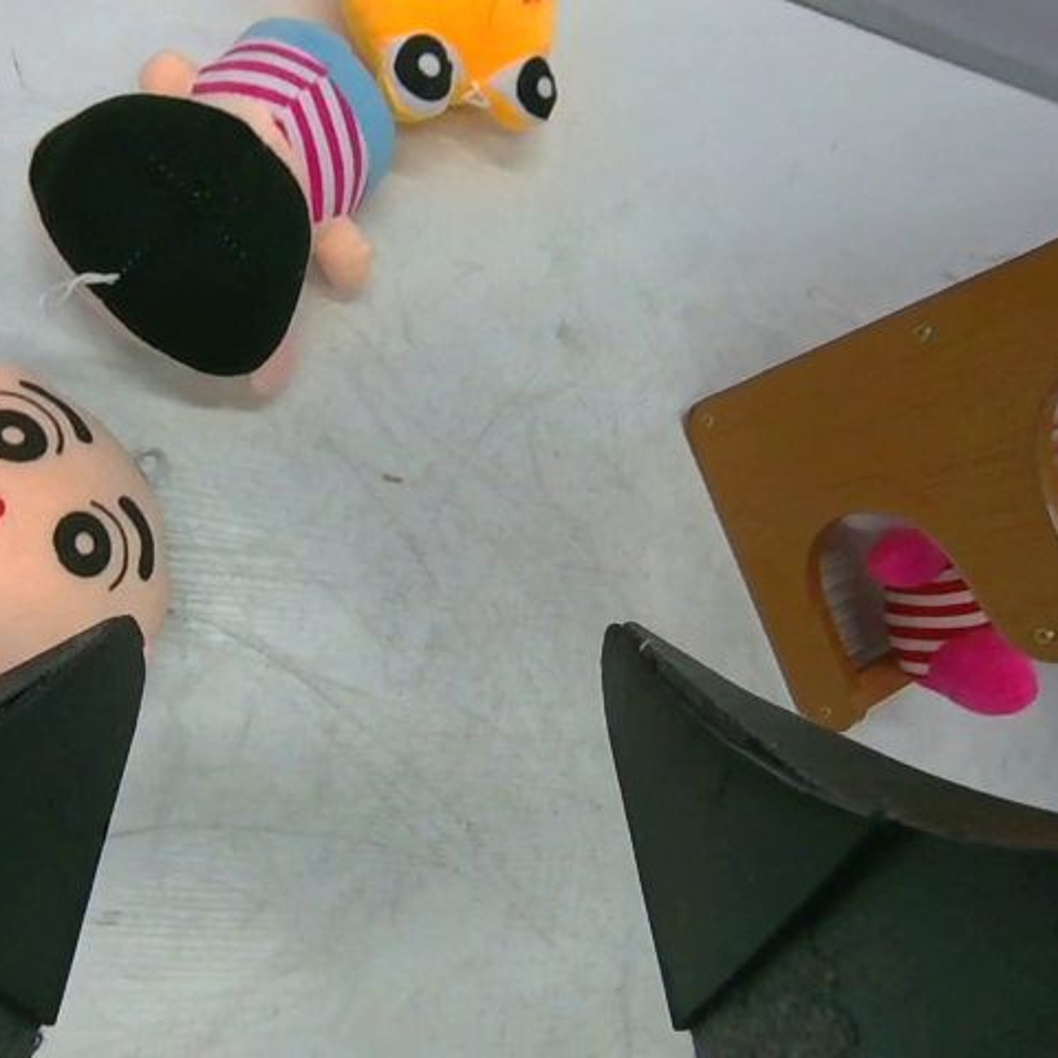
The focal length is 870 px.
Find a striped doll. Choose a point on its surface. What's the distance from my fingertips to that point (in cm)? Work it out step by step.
Where the fingertips would meet: pixel (376, 638), depth ~ 14.9 cm
Striped doll: pixel (946, 644), depth ~ 41.5 cm
Ahead = object depth - fingertip depth = 41.5 - 14.9 = 26.6 cm
Right of the fingertips ~ 26.7 cm
Down from the fingertips ~ 3.4 cm
Total distance = sqrt(ahead**2 + right**2 + down**2) = sqrt(26.6**2 + 26.7**2 + 3.4**2) = 37.8 cm
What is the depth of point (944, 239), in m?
0.559
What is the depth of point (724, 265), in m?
0.503
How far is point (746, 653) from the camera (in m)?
0.472
